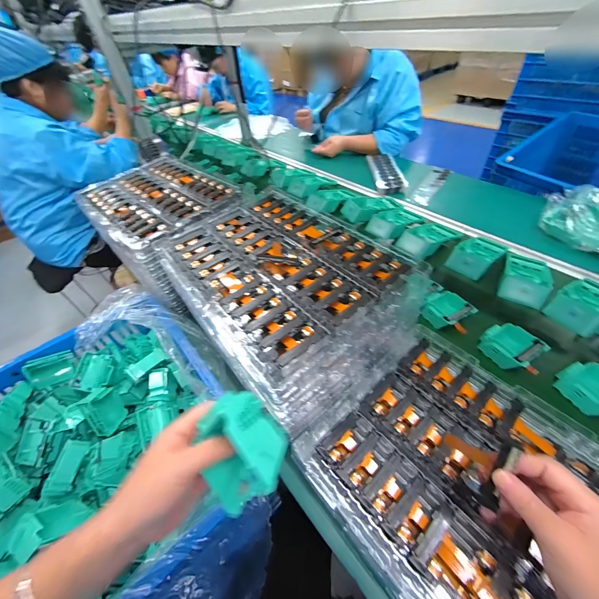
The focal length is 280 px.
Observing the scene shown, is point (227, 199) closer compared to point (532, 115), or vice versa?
point (227, 199)

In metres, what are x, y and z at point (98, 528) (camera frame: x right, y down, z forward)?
(-0.155, 0.176, 0.216)

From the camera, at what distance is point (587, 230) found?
0.69 meters

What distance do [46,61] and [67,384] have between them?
1313 mm

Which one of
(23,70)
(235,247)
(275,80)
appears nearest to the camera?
(235,247)

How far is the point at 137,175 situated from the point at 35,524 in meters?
0.73

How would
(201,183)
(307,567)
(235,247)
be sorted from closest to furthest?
1. (235,247)
2. (307,567)
3. (201,183)

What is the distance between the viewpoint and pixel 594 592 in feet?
0.67

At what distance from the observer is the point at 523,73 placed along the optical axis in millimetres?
1366

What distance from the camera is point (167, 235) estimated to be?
52.8 cm

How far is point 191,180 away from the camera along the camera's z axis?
69.3cm

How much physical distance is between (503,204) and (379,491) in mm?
993

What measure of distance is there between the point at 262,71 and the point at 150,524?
239.4 centimetres

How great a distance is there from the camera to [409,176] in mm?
1117

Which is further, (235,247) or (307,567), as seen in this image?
(307,567)

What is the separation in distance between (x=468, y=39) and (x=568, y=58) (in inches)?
17.82

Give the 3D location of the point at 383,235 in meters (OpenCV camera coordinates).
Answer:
(0.240, -0.183, 0.802)

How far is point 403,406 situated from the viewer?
1.244 ft

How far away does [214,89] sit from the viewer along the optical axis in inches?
80.43

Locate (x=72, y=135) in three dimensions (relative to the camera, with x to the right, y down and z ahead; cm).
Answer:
(-88.8, -64.2, 110.1)

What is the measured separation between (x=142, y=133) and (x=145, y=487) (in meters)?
1.30

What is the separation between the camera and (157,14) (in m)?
0.74

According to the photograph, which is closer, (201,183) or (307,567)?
(307,567)
